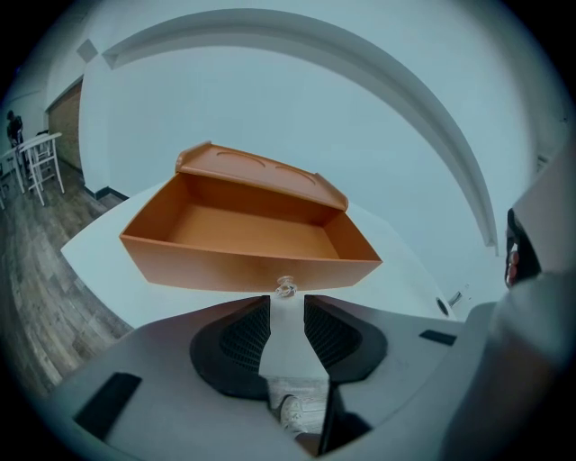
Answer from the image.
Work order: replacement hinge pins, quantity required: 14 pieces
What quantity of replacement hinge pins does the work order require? The work order requires 14 pieces.
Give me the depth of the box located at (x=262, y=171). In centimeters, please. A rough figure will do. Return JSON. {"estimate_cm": 20}
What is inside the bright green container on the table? The container is orange-brown, not green, and appears empty.
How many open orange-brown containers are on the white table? One
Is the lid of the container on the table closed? No, the lid is open.
